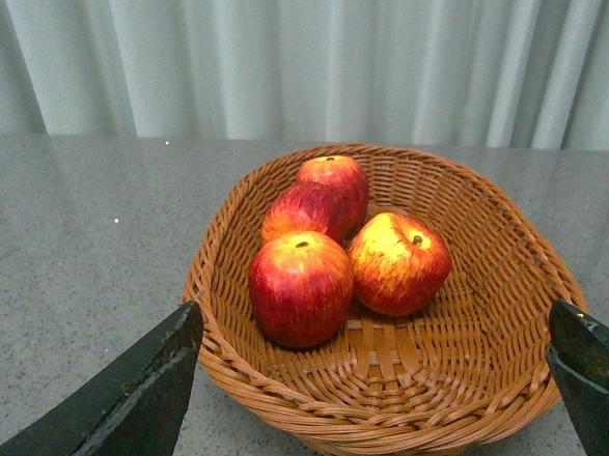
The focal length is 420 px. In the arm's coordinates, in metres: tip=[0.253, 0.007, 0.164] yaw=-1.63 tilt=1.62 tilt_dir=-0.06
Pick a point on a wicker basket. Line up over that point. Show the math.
Wicker basket: at (498, 380)
Going straight down, the gripper lands: below the image
Error right in the image ≈ 0.091 m
Error up in the image ≈ 0.089 m
Image right, in the arm's axes = (cos(yaw), sin(yaw)) = (cos(-1.63), sin(-1.63)) = (-0.059, -0.998)
Image up, in the arm's axes = (-sin(yaw), cos(yaw)) = (0.998, -0.059)
Move = error right · image right + error up · image up = 0.091 · (-0.059, -0.998) + 0.089 · (0.998, -0.059) = (0.083, -0.096) m
Goal = tip + move = (0.253, 0.007) + (0.083, -0.096) = (0.336, -0.089) m
Length of the move = √(0.083² + (-0.096)²) = 0.127 m
Already lined up (within 0.02 m)? 0.127 ≥ 0.02, so no
